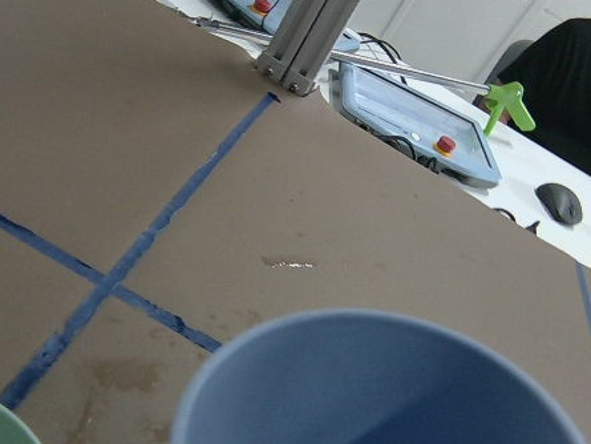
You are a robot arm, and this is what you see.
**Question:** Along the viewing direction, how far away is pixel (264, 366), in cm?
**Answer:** About 16.7cm.

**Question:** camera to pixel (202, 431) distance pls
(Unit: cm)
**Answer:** Maybe 15.1cm.

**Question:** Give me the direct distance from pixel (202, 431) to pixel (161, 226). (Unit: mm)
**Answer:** Somewhere around 282mm.

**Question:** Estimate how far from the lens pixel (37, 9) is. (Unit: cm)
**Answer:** About 55.3cm.

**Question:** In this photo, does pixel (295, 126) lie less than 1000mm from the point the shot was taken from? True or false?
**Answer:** True.

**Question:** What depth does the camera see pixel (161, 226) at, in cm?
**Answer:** The camera is 42.0cm from pixel (161, 226).

